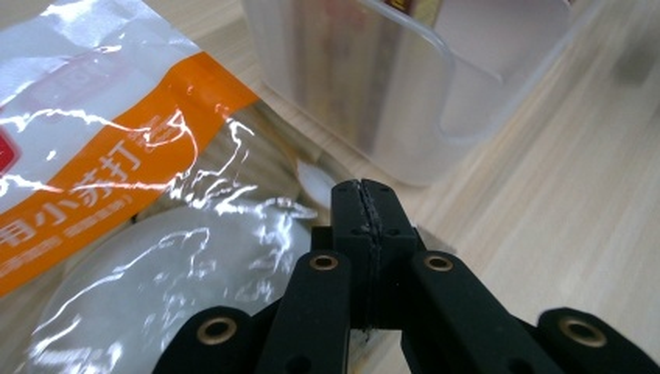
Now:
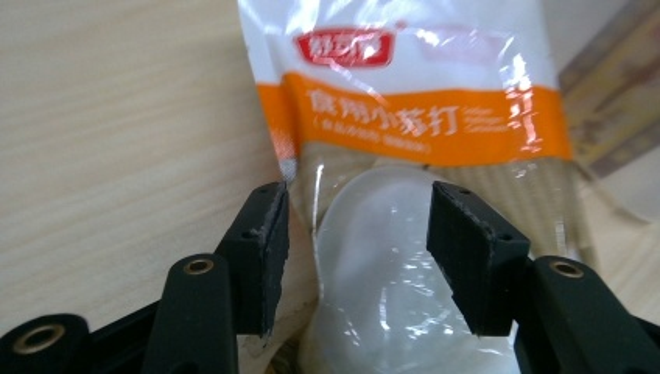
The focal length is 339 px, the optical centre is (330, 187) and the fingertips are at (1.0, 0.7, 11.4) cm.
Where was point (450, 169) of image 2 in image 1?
[162, 197]
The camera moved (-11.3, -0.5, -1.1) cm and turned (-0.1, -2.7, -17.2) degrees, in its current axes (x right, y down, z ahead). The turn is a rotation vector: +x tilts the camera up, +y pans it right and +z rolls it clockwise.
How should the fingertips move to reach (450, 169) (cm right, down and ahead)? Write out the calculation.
Match in image 1: (162, 197)
Lens distortion: small
Without the rotation = (162, 197) rotated by (0.1, 2.7, 17.2) degrees = (186, 150)
Disparity in x = 186 - 450 = -264 px
Pixels from centre = 186 - 330 = -144 px
Depth = (focal length * move right - pixels from centre * move ahead) / disparity = (339 * (-11.3) - (-144) * (-1.1)) / (-264) = (-3830.7 - 158.4) / (-264) = -3989.1 / (-264) = 15.1 cm
Right of the camera = (x - centre x) * depth / focal length = (450 - 330) * 15.1 / 339 = 5.3 cm
Down from the camera = (y - centre y) * depth / focal length = (169 - 187) * 15.1 / 339 = -0.8 cm
From the fingertips = (right, down, depth) - fingertips = (5.3, -0.8, 15.1) - (1.0, 0.7, 11.4) = (4.3, -1.5, 3.7) cm
Is that point where the fingertips would close? no
